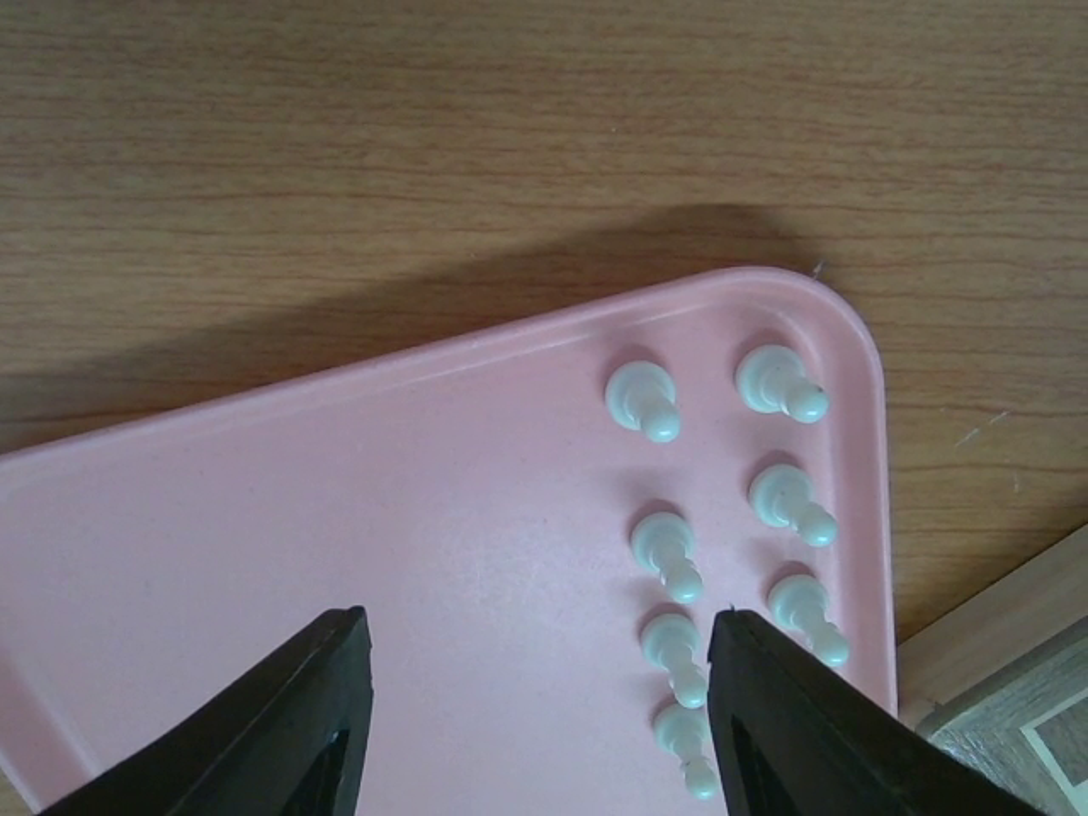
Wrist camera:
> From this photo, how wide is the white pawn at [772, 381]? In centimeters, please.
about 1.4 centimeters
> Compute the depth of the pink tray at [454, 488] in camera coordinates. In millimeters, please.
about 158 millimeters
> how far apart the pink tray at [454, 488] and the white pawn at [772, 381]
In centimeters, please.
about 7.7 centimeters
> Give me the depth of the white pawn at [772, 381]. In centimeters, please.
about 14.7 centimeters
